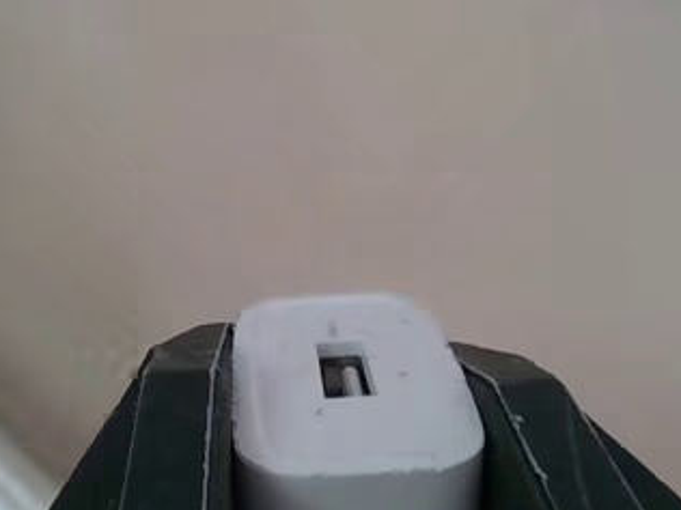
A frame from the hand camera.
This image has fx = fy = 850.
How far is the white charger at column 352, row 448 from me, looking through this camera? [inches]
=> 2.9 inches.
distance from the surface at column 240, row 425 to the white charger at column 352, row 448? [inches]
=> 0.4 inches.
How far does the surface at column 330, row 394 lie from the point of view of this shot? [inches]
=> 3.3 inches.
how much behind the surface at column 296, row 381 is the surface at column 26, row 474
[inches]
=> 3.2 inches.
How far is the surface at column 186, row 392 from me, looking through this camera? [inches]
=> 3.0 inches.
